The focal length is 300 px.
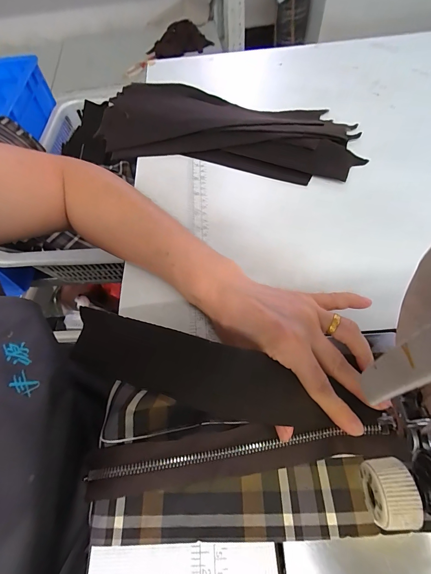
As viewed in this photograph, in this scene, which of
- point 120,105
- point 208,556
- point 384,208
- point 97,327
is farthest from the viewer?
point 120,105

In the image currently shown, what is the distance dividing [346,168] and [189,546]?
1.238ft

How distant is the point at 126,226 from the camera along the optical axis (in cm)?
27.4

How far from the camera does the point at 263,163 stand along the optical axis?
0.358 metres

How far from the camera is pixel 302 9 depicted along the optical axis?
61.34 inches

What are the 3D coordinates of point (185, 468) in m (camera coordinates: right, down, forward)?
(-0.021, 0.127, 0.212)

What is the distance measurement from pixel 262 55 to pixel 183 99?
0.182 metres

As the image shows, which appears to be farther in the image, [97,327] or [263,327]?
[97,327]

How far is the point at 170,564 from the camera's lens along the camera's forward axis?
0.628 feet

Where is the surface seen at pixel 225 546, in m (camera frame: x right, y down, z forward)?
(0.006, 0.165, 0.193)

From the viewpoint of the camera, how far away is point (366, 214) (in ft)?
1.069

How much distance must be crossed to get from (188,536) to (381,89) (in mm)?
556

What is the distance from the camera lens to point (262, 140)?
1.204ft

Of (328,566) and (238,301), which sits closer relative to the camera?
(238,301)

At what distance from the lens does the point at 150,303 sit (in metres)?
0.286

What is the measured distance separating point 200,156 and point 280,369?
28.3 cm

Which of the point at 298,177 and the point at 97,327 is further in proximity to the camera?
the point at 298,177

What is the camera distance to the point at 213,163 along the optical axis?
373mm

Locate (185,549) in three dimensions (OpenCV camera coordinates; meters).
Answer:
(-0.019, 0.168, 0.194)

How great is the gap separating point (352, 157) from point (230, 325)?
263 mm

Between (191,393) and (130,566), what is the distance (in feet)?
0.359

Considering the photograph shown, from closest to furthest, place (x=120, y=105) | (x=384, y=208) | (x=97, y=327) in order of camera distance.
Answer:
(x=97, y=327), (x=384, y=208), (x=120, y=105)

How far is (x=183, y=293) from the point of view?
0.848ft
